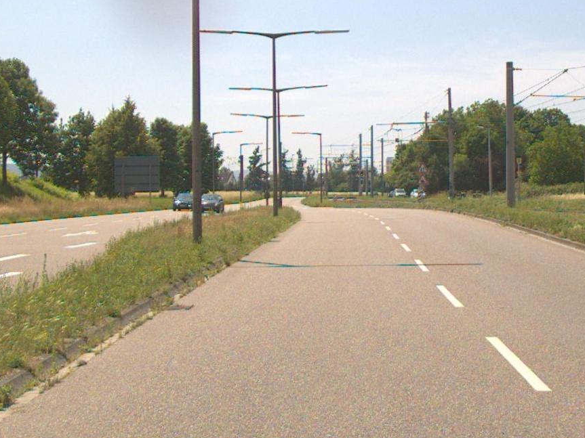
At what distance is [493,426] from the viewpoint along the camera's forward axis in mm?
6914

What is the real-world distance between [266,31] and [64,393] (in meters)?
46.7

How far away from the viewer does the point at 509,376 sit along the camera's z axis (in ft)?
28.9

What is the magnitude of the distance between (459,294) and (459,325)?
356 cm

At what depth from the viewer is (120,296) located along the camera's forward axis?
13.5m

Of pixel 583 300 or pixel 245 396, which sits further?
pixel 583 300

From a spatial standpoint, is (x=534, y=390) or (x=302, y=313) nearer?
(x=534, y=390)

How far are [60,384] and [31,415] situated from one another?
1.21m

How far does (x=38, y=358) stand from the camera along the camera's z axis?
30.7ft

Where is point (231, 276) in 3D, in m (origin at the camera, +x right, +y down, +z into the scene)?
(-1.04, 0.94, 18.95)

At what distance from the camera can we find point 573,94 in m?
54.2

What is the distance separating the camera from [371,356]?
32.4 ft

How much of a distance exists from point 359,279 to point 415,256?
5227mm

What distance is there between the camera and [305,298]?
49.5ft

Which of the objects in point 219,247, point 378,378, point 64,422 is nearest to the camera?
point 64,422

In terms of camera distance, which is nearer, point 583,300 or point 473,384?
point 473,384

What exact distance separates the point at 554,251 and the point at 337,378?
1592cm

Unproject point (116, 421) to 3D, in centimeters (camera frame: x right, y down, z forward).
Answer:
(-114, 125, 723)

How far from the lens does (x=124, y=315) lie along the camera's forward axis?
12621 millimetres

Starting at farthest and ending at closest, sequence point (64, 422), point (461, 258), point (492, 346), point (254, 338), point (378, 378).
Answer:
point (461, 258) → point (254, 338) → point (492, 346) → point (378, 378) → point (64, 422)

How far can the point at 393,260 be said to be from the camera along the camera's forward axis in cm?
2231

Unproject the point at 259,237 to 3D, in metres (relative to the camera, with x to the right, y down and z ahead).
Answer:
(-0.92, 0.50, 30.92)

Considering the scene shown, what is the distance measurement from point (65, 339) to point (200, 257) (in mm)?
10779
